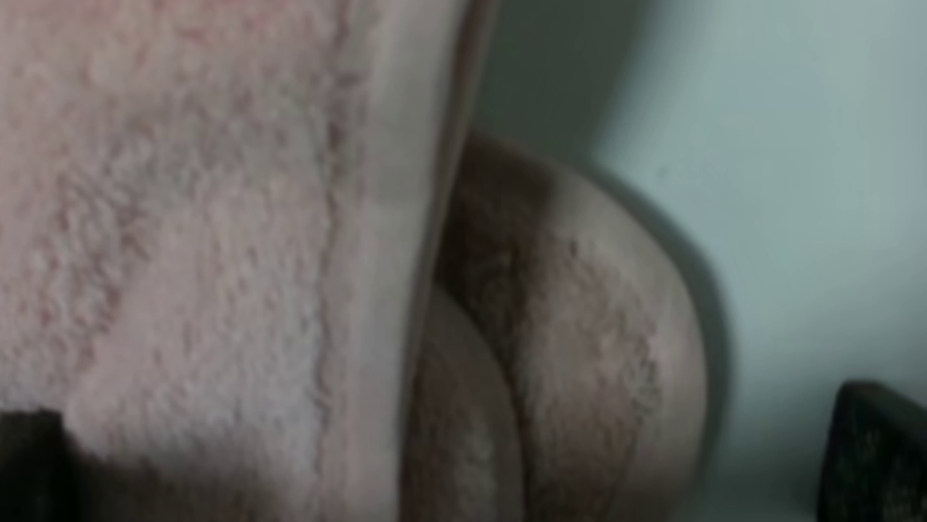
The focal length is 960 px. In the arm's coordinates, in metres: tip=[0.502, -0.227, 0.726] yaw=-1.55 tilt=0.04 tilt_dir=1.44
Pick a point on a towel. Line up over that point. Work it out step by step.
Towel: pixel (195, 48)
Where the gripper would land: (449, 470)
Error right in the picture ≈ -0.022 m
Error up in the picture ≈ 0.056 m
Picture right, in the arm's axes = (cos(yaw), sin(yaw)) = (cos(-1.55), sin(-1.55)) = (0.021, -1.000)
Picture up, in the arm's axes = (-sin(yaw), cos(yaw)) = (1.000, 0.021)
Move = error right × picture right + error up × picture up = -0.022 × (0.021, -1.000) + 0.056 × (1.000, 0.021) = (0.056, 0.023) m
Goal = tip + move = (0.502, -0.227) + (0.056, 0.023) = (0.558, -0.204) m
Length of the move = √(0.056² + 0.023²) = 0.061 m
Lined up before the move (within 0.02 m)? 0.061 ≥ 0.02, so no
